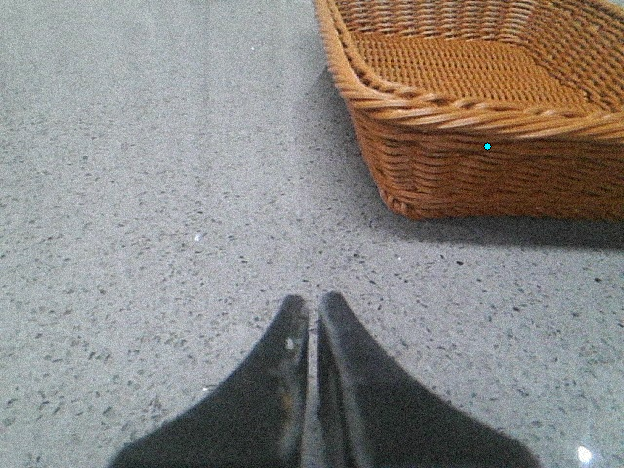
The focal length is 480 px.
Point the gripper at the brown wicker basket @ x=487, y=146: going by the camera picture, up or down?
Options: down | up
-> up
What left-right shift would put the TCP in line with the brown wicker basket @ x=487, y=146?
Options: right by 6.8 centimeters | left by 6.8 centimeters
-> right by 6.8 centimeters
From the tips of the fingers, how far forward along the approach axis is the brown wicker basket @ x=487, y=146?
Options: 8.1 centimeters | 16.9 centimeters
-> 8.1 centimeters
